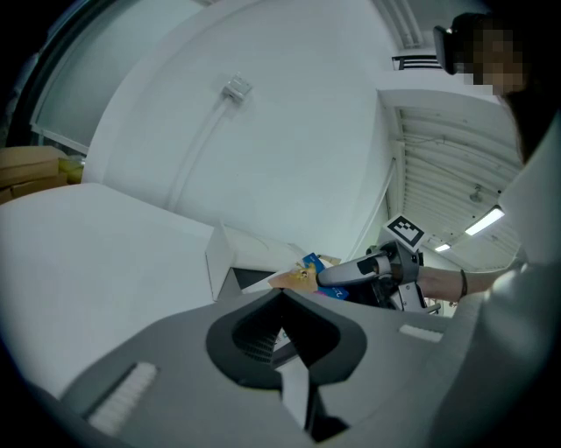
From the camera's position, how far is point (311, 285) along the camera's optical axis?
0.574ft

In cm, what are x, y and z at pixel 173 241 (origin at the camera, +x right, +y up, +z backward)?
(-25.4, -4.1, -26.4)

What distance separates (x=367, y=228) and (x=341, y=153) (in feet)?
4.231

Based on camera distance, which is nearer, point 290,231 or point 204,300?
point 204,300

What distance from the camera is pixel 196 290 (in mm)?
192

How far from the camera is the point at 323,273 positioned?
180mm

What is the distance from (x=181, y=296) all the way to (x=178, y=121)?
20.24 inches

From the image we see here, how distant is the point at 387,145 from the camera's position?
4.150ft

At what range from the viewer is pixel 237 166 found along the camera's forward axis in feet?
1.621

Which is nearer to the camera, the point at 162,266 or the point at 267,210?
the point at 162,266

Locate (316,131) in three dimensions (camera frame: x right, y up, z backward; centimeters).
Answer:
(19.6, 50.4, -62.3)

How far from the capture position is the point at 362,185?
1.160 m

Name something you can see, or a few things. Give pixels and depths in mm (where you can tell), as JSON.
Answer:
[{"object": "open box", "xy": [219, 262]}, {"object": "bandage box", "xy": [309, 273], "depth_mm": 189}]

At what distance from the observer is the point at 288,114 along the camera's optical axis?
19.93 inches

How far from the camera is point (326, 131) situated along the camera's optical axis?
25.97 inches

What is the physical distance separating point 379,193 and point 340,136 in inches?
53.75

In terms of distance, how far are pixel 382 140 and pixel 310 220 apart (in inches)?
54.06

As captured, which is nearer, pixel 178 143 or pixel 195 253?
pixel 195 253
